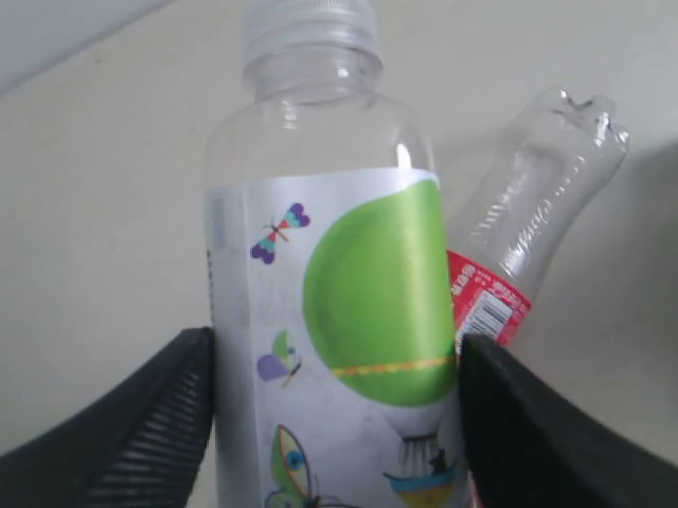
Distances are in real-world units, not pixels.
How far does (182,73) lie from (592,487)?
1.081ft

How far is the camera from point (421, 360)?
0.108 meters

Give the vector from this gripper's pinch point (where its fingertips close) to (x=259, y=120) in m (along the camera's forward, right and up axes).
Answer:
(0.002, -0.020, 0.058)

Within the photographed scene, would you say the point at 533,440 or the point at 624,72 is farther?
the point at 624,72

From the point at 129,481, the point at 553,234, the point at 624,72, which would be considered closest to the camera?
the point at 129,481

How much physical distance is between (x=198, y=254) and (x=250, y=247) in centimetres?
21.9

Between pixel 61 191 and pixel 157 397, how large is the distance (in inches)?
11.06

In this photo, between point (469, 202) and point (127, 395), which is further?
point (469, 202)

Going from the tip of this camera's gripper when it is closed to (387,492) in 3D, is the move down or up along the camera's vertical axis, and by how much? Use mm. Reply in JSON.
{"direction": "down", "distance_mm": 20}

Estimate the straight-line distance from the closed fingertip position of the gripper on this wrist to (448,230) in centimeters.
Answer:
22.0

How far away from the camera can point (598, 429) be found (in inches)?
3.14

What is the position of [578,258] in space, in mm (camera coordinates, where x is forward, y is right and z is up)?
(325, 150, -17)

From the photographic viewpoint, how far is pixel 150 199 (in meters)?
0.324

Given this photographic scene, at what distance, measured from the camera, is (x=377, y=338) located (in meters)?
0.107

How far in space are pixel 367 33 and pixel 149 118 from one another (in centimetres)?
24.0

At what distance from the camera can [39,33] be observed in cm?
32.6

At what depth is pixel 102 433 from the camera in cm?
7.4

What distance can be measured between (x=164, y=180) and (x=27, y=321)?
0.378ft

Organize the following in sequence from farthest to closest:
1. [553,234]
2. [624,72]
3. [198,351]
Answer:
[624,72]
[553,234]
[198,351]

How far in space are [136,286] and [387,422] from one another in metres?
0.249

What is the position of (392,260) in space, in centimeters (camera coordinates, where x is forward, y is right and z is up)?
(11.0, 1.2, -0.6)

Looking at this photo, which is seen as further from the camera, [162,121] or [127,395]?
[162,121]

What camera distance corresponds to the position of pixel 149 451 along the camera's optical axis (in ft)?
0.267

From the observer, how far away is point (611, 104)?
338 mm

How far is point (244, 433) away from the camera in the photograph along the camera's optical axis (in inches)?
4.30

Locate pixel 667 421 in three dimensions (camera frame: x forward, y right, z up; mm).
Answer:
(313, 197, -114)

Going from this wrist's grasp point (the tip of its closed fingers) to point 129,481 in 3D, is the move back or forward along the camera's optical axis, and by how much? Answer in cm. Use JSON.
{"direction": "back", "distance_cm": 4.6}
